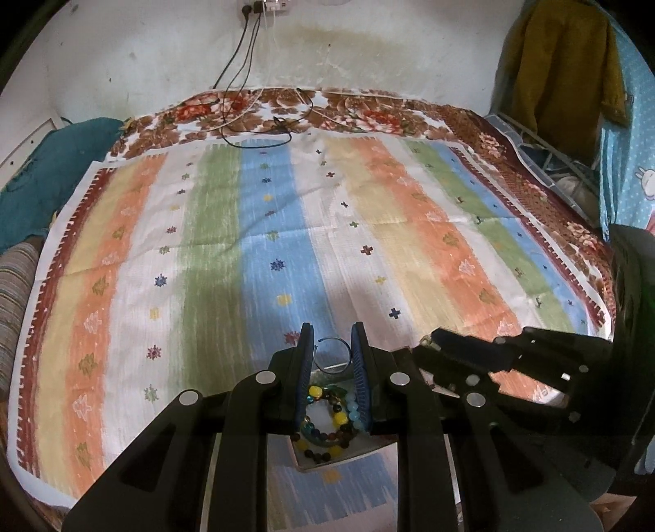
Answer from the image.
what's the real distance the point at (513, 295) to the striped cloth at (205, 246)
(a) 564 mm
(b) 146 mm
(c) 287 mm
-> (a)
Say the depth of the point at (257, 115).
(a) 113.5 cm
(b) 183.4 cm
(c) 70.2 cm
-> (c)
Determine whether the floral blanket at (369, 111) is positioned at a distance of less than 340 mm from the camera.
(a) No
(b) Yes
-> (a)
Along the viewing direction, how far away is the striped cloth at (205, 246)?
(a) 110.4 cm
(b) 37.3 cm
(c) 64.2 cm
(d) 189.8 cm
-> (b)
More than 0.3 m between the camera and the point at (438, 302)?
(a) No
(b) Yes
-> (b)
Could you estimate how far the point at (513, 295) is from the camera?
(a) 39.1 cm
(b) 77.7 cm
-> (a)
